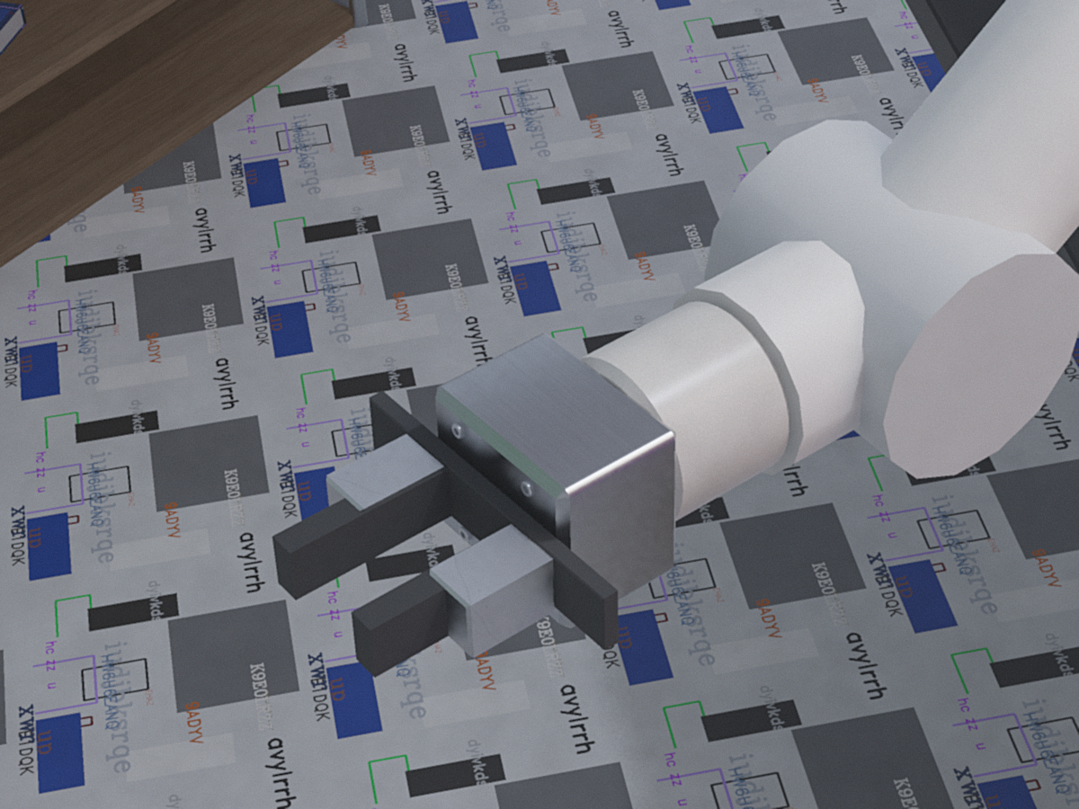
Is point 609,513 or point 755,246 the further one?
point 755,246

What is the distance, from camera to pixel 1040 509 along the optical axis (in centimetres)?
210.9

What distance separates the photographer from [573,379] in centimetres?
75.0

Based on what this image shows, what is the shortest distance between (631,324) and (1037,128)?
154.5 centimetres

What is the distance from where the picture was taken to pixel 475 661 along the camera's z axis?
202.0cm

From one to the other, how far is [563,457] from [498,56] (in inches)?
78.12

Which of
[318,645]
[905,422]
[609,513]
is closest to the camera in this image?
[609,513]

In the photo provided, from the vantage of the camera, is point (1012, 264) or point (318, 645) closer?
point (1012, 264)

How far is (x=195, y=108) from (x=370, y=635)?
6.458 ft

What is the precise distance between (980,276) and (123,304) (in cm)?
171.4

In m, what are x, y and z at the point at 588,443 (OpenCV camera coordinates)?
(0.014, 0.012, 0.727)

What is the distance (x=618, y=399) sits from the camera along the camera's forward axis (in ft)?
2.435

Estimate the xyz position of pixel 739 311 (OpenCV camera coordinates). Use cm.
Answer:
(6.3, -2.9, 77.1)

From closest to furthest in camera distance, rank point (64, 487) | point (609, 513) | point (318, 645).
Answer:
point (609, 513)
point (318, 645)
point (64, 487)

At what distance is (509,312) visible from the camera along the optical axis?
7.699 feet

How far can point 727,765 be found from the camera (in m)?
1.923

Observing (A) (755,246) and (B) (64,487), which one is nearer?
(A) (755,246)

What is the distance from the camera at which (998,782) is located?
1.895 meters

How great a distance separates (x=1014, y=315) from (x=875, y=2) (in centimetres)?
196.8

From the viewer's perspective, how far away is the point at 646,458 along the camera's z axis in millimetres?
727

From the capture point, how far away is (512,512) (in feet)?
2.400

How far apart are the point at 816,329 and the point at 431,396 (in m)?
1.506

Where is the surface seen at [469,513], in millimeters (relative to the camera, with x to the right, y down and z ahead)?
(-21, 33, 750)
